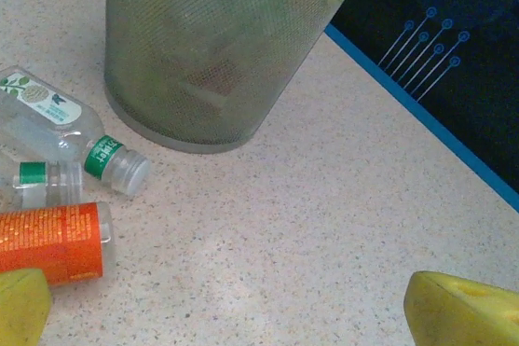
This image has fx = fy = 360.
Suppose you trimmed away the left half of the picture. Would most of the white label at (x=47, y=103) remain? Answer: no
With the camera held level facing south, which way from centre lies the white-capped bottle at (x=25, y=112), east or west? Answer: east
